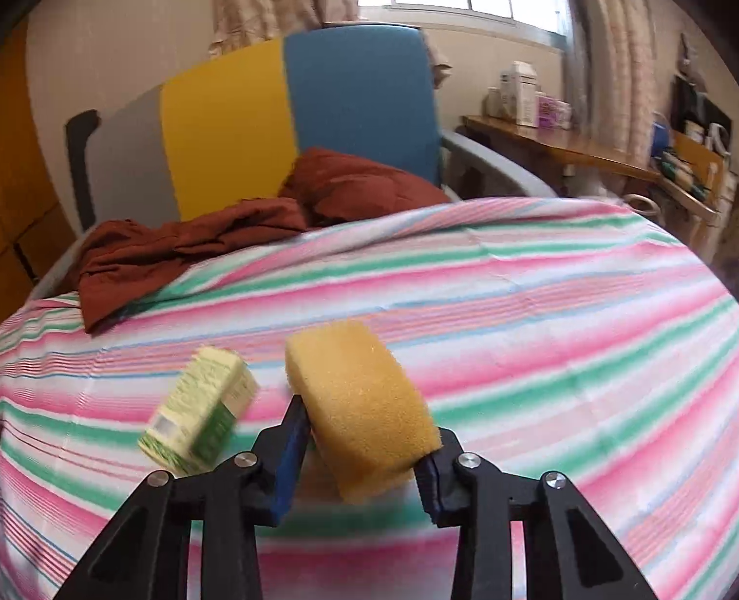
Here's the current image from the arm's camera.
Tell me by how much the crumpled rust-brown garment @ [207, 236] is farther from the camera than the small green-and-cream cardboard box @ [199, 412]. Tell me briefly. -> That's about 125 mm.
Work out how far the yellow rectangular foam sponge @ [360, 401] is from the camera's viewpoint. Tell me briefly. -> Somewhere near 95 mm.
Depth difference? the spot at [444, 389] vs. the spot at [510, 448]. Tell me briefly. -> The spot at [444, 389] sits 31 mm further back.
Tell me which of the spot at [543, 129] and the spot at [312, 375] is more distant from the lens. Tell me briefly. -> The spot at [543, 129] is farther.
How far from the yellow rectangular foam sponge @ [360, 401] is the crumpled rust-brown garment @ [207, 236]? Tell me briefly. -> About 229 mm.
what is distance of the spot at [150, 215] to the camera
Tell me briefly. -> About 715 mm from the camera.
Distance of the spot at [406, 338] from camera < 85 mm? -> no
